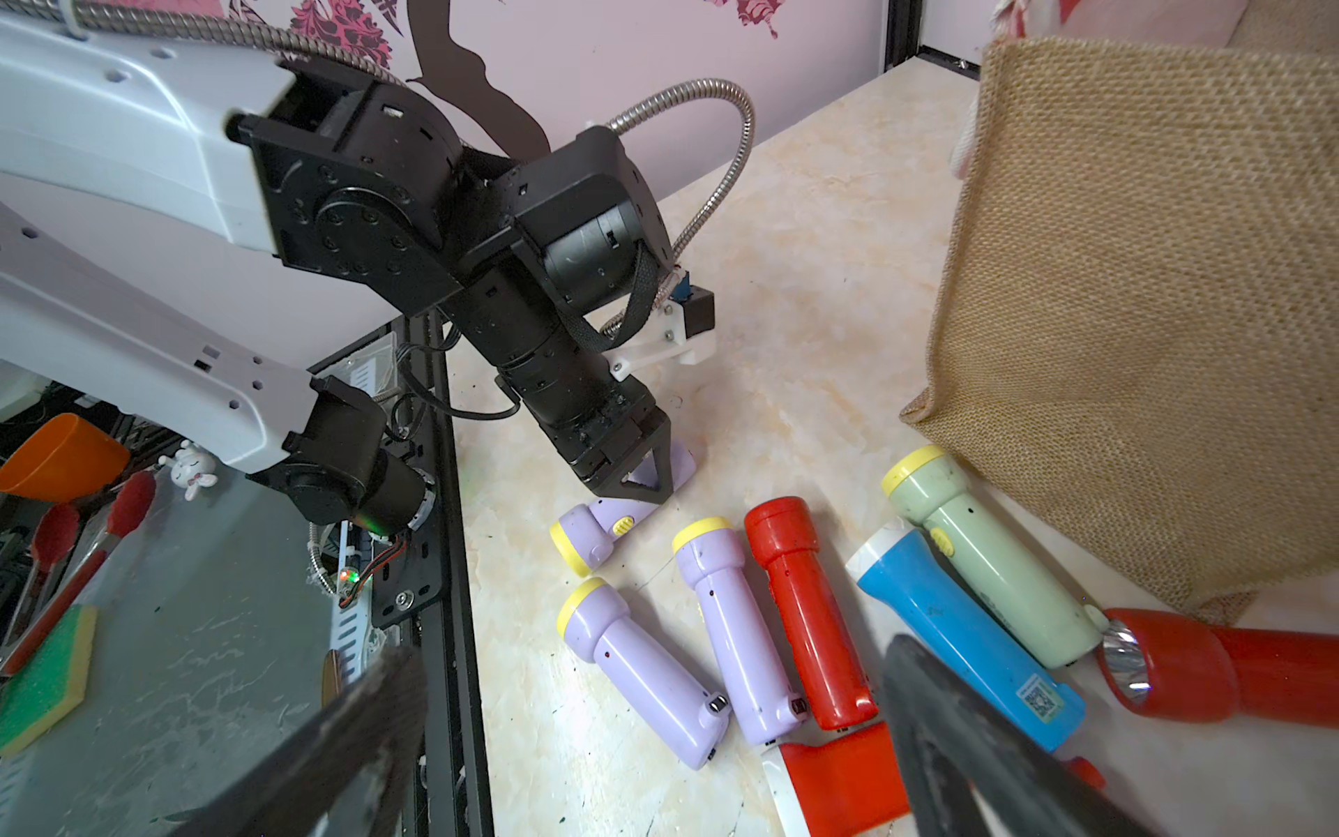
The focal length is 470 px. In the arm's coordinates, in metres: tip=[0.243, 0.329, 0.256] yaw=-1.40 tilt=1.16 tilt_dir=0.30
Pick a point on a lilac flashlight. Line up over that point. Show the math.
Lilac flashlight: at (769, 707)
Spot straight below the gripper: (762, 755)
Error right in the picture ≈ 0.007 m
Error up in the picture ≈ 0.020 m
Picture right, in the arm's axes = (cos(yaw), sin(yaw)) = (cos(-1.40), sin(-1.40)) = (0.170, -0.985)
Picture up, in the arm's axes = (-sin(yaw), cos(yaw)) = (0.985, 0.170)
Move = error right × picture right + error up × picture up = 0.007 × (0.170, -0.985) + 0.020 × (0.985, 0.170) = (0.021, -0.003) m
Target = tip + move = (0.243, 0.329) + (0.021, -0.003) = (0.264, 0.326) m
Length of the move = √(0.021² + (-0.003)²) = 0.021 m
Lined up already (within 0.02 m)? 0.021 ≥ 0.02, so no
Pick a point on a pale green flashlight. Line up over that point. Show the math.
Pale green flashlight: at (927, 486)
Spot straight below the gripper: (762, 755)
Error right in the picture ≈ 0.119 m
Error up in the picture ≈ 0.125 m
Picture right, in the arm's axes = (cos(yaw), sin(yaw)) = (cos(-1.40), sin(-1.40)) = (0.170, -0.985)
Picture up, in the arm's axes = (-sin(yaw), cos(yaw)) = (0.985, 0.170)
Move = error right × picture right + error up × picture up = 0.119 × (0.170, -0.985) + 0.125 × (0.985, 0.170) = (0.143, -0.096) m
Target = tip + move = (0.243, 0.329) + (0.143, -0.096) = (0.386, 0.233) m
Length of the move = √(0.143² + (-0.096)²) = 0.172 m
Lined up already (within 0.02 m)? 0.172 ≥ 0.02, so no
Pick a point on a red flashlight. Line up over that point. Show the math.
Red flashlight: at (778, 524)
Spot straight below the gripper: (762, 755)
Error right in the picture ≈ 0.027 m
Error up in the picture ≈ 0.113 m
Picture right, in the arm's axes = (cos(yaw), sin(yaw)) = (cos(-1.40), sin(-1.40)) = (0.170, -0.985)
Picture up, in the arm's axes = (-sin(yaw), cos(yaw)) = (0.985, 0.170)
Move = error right × picture right + error up × picture up = 0.027 × (0.170, -0.985) + 0.113 × (0.985, 0.170) = (0.116, -0.007) m
Target = tip + move = (0.243, 0.329) + (0.116, -0.007) = (0.359, 0.322) m
Length of the move = √(0.116² + (-0.007)²) = 0.116 m
Lined up already (within 0.02 m)? 0.116 ≥ 0.02, so no
